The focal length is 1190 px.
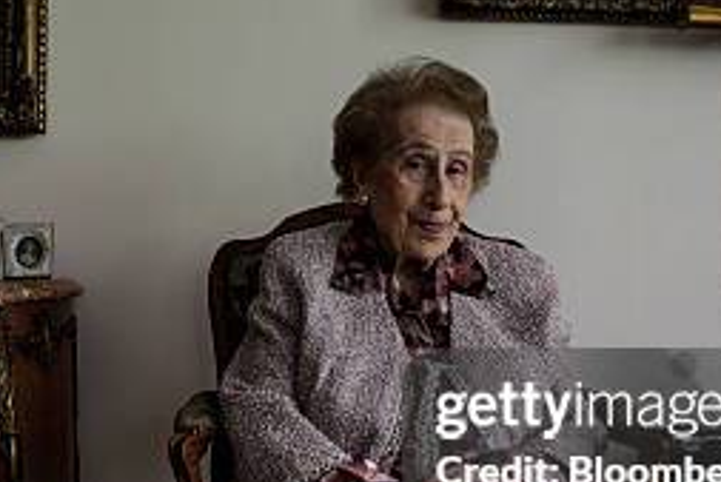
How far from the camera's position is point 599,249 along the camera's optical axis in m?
2.74

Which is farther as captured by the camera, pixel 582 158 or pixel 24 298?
pixel 582 158

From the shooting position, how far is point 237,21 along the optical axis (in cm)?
262

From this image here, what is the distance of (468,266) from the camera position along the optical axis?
2.05 meters

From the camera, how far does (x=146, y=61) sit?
2591mm

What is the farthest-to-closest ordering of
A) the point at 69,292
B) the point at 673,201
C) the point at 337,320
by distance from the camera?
the point at 673,201 > the point at 69,292 > the point at 337,320

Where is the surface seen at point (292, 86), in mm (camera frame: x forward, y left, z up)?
(2634, 154, 342)

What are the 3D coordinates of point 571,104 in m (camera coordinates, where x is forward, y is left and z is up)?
(2.73, -0.47, 0.31)

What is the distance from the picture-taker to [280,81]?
2.63 meters

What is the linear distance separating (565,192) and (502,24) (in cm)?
40

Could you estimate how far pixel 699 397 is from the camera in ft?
7.94

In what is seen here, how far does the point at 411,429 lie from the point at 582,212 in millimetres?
1003

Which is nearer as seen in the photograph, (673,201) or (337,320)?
(337,320)

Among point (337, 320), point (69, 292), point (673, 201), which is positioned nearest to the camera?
point (337, 320)

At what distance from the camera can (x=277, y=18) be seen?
104 inches

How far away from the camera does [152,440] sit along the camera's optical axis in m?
2.61

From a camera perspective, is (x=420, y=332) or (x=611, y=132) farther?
(x=611, y=132)

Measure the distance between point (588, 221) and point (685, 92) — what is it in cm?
37

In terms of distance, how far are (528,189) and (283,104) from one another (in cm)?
58

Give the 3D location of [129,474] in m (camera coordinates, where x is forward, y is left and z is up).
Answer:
(2.60, 0.51, -0.52)

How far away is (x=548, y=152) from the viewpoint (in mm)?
2724

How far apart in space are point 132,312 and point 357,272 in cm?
79

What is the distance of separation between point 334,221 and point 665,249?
0.91 metres
